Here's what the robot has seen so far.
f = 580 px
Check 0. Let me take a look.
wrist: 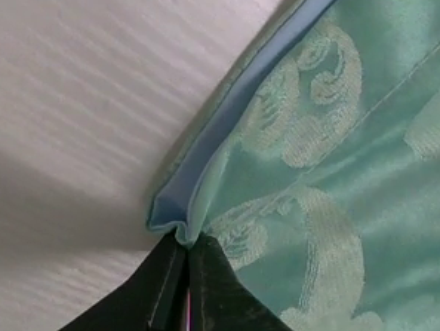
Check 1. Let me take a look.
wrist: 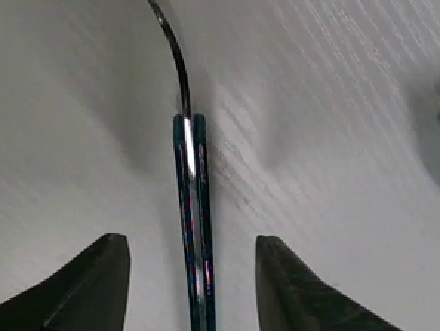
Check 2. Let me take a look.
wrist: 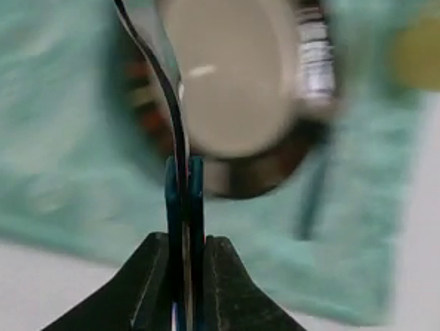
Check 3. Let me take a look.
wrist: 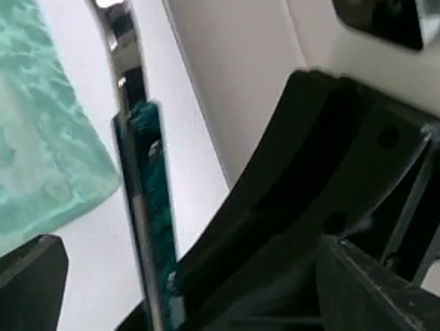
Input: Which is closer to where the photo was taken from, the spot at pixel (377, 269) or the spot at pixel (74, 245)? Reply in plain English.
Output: The spot at pixel (377, 269), by the look of it.
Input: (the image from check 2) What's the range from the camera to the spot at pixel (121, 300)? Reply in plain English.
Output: 97 mm.
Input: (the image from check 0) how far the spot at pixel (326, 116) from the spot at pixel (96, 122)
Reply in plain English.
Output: The distance is about 56 mm.
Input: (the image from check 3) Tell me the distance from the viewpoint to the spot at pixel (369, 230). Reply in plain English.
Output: 199 mm or so.
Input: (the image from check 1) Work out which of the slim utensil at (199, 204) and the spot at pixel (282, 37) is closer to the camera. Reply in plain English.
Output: It's the spot at pixel (282, 37).
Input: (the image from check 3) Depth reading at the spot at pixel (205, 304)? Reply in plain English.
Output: Estimated at 185 mm.
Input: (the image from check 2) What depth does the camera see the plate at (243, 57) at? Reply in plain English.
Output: 470 mm, roughly.
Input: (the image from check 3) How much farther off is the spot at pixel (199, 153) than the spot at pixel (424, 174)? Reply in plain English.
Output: It's 589 mm deeper.
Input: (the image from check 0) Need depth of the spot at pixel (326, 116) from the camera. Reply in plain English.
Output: 144 mm or so.
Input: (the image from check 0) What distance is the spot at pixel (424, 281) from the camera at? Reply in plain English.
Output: It's 178 mm away.
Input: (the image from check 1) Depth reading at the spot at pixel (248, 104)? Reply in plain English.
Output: It's 143 mm away.
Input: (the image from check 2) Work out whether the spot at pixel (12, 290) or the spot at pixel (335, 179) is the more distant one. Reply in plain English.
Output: My answer is the spot at pixel (335, 179).
